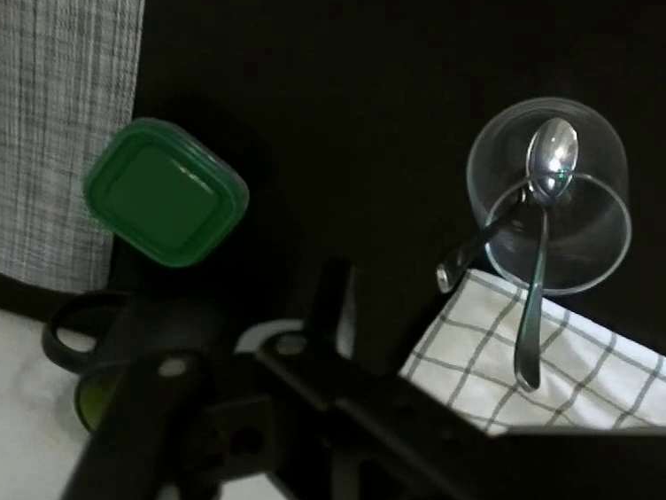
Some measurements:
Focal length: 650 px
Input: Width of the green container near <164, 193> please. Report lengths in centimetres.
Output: 9.0 cm
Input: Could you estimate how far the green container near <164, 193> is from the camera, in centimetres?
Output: 41.1 cm
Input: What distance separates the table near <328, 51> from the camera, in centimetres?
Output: 39.2 cm
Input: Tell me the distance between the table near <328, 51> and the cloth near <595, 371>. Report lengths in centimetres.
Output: 28.3 cm
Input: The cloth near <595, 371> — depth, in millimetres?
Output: 458 mm
